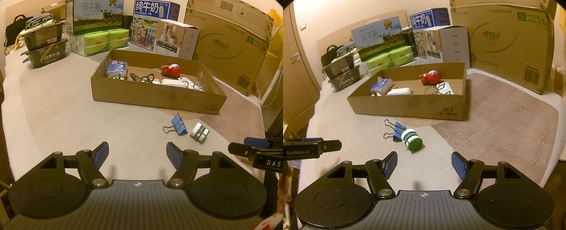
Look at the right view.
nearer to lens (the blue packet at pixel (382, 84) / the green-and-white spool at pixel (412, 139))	green-and-white spool
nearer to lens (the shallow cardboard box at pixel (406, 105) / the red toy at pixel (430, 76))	shallow cardboard box
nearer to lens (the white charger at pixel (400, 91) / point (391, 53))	white charger at pixel (400, 91)
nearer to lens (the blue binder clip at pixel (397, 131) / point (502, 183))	point (502, 183)
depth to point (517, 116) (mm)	259
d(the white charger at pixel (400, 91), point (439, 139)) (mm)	141
